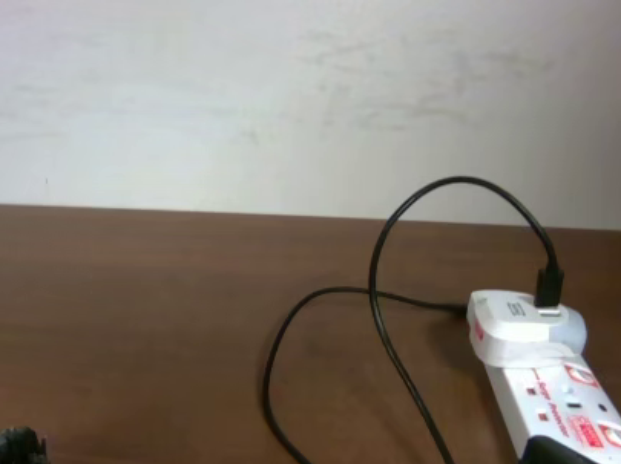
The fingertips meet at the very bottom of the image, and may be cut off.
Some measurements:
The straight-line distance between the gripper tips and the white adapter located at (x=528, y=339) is 28.5 centimeters.
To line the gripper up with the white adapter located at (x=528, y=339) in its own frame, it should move 16.1 centimeters right and 10.4 centimeters down.
